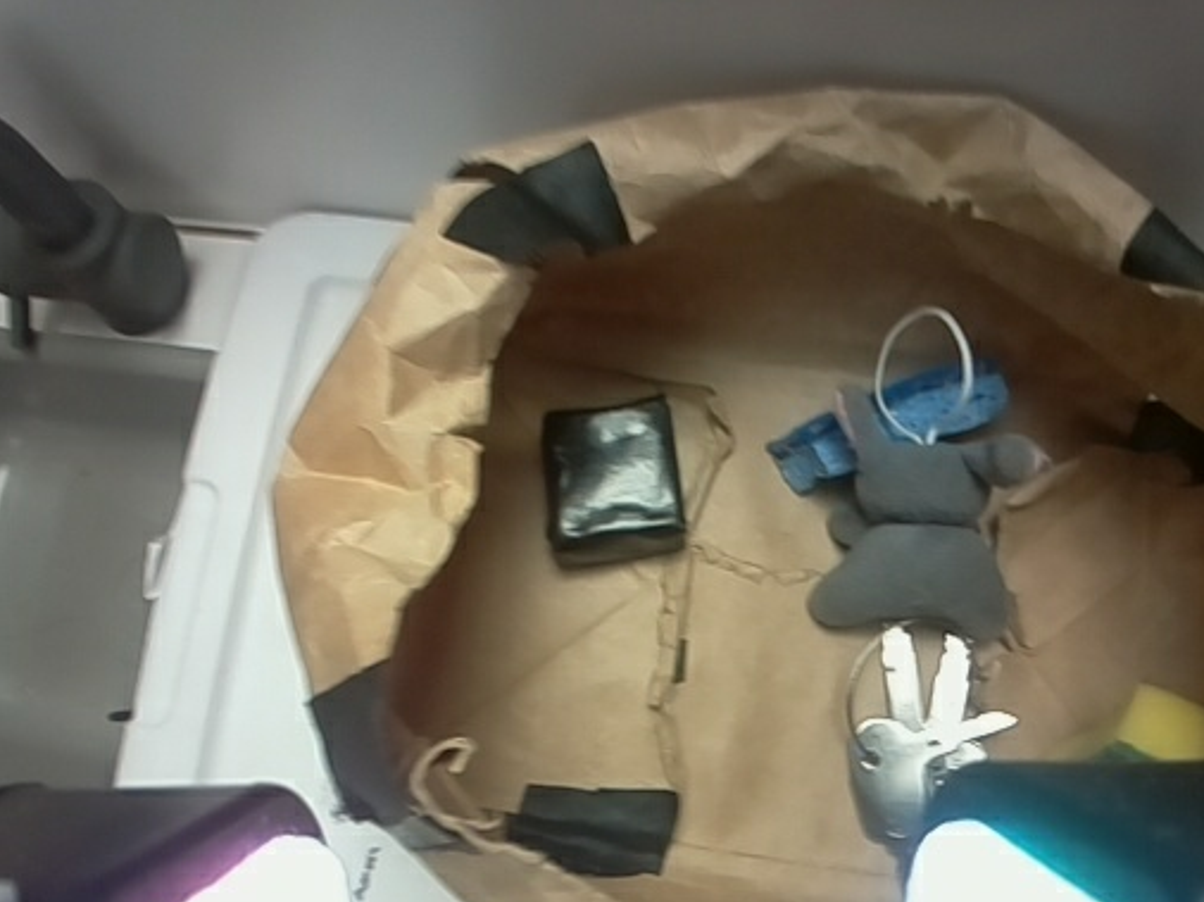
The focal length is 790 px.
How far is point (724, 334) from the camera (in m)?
0.265
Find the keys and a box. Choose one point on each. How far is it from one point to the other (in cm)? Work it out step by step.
Keys: pixel (917, 736), depth ≈ 24.5 cm
Box: pixel (610, 477), depth ≈ 23.8 cm
Gap across the image ≈ 12.6 cm
Depth gap = 24.5 - 23.8 = 0.7 cm
Straight-line distance = √(gap across the image² + depth gap²) = √(12.6² + 0.7²) = 12.6 cm
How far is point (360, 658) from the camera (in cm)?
13.3
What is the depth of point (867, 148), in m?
0.176
